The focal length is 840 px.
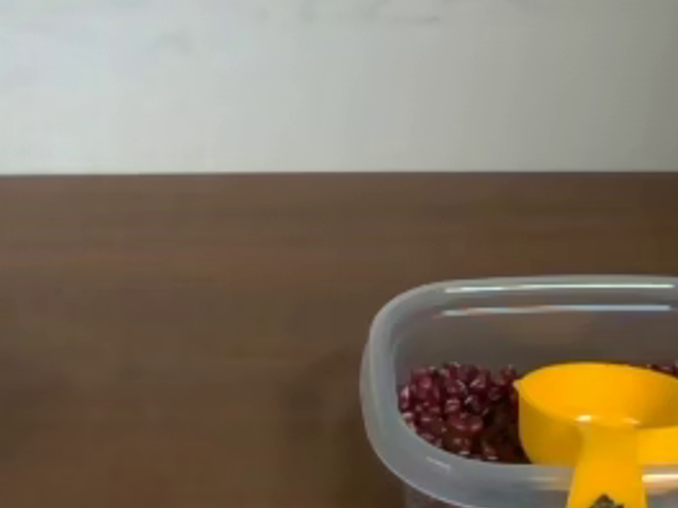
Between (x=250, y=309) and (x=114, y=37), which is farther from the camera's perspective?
(x=114, y=37)

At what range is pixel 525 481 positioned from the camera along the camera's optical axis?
24.1 cm

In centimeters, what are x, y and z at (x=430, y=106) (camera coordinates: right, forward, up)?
(6.7, 60.4, 10.7)

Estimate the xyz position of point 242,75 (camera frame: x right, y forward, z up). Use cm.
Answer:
(-6.7, 59.2, 12.5)

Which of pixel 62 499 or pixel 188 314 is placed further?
pixel 188 314

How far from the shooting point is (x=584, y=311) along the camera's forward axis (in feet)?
1.10

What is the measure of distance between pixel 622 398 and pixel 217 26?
1.287ft

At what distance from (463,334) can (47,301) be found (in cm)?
24.6

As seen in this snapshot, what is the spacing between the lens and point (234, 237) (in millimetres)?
531

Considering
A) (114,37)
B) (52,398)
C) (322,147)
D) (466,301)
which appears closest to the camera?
(466,301)

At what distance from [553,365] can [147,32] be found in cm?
37.8

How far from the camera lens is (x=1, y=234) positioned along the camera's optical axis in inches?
21.12

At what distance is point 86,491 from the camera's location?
0.34 m

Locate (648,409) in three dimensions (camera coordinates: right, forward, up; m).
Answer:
(0.113, 0.297, -0.056)

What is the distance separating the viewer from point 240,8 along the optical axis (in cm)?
57.1

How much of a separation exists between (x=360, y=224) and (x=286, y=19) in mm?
153

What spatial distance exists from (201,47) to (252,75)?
0.130ft

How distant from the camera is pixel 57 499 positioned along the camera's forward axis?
0.34 m

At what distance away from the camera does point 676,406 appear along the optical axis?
0.950 feet

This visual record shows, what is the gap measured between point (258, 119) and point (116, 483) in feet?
1.08

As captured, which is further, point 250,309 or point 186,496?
point 250,309

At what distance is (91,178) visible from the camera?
0.61 m

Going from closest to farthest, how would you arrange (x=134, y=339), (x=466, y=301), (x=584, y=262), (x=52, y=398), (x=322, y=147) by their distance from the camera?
(x=466, y=301), (x=52, y=398), (x=134, y=339), (x=584, y=262), (x=322, y=147)
